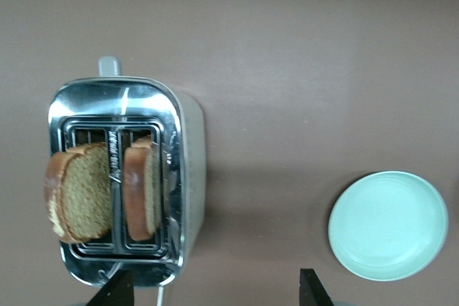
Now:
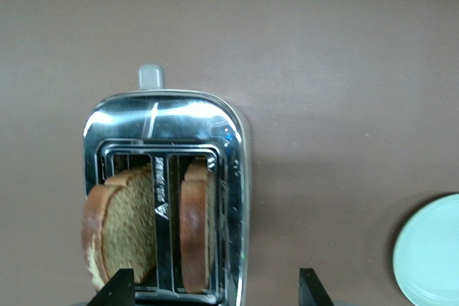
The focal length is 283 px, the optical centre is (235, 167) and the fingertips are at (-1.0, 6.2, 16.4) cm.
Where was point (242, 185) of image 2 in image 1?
[182, 154]
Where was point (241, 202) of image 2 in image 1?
[180, 168]
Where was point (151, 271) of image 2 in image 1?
[109, 230]
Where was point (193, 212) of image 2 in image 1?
[134, 170]
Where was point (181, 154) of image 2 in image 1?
[131, 129]
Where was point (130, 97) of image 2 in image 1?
[88, 81]
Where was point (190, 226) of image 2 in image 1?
[132, 181]
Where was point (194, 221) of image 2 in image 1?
[135, 177]
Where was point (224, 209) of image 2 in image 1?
[166, 175]
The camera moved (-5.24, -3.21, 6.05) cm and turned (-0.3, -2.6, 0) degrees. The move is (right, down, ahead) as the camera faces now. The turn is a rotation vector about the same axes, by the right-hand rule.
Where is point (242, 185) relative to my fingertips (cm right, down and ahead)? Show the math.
Same point in image 1: (182, 154)
Lens distortion: small
With the camera's turn undone = (182, 154) rotated by (0.3, 2.6, 0) degrees = (195, 153)
Parallax in x = 195 - 242 = -47 px
Pixels from centre = 195 - 235 = -40 px
Depth = (focal length * move right - pixels from centre * move ahead) / parallax = (283 * (-5.24) - (-40) * 6.05) / (-47) = (-1482.92 - (-242)) / (-47) = -1240.92 / (-47) = 26.4 cm
Right of the camera = (x - centre x) * depth / focal length = (242 - 235) * 26.4 / 283 = 0.7 cm
Down from the camera = (y - centre y) * depth / focal length = (185 - 167) * 26.4 / 283 = 1.7 cm
Offset = (right, down, depth) - fingertips = (0.7, 1.7, 26.4) - (-1.0, 6.2, 16.4) = (1.7, -4.5, 10.0) cm
Is that point where the fingertips would close? no
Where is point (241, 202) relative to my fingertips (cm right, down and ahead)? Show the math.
Same point in image 1: (180, 168)
Lens distortion: small
With the camera's turn undone = (180, 168) rotated by (0.3, 2.6, 0) degrees = (193, 167)
Parallax in x = 193 - 241 = -48 px
Pixels from centre = 193 - 235 = -42 px
Depth = (focal length * move right - pixels from centre * move ahead) / parallax = (283 * (-5.24) - (-42) * 6.05) / (-48) = (-1482.92 - (-254.1)) / (-48) = -1228.82 / (-48) = 25.6 cm
Right of the camera = (x - centre x) * depth / focal length = (241 - 235) * 25.6 / 283 = 0.5 cm
Down from the camera = (y - centre y) * depth / focal length = (202 - 167) * 25.6 / 283 = 3.2 cm
Offset = (right, down, depth) - fingertips = (0.5, 3.2, 25.6) - (-1.0, 6.2, 16.4) = (1.5, -3.0, 9.2) cm
Is that point where the fingertips would close? no
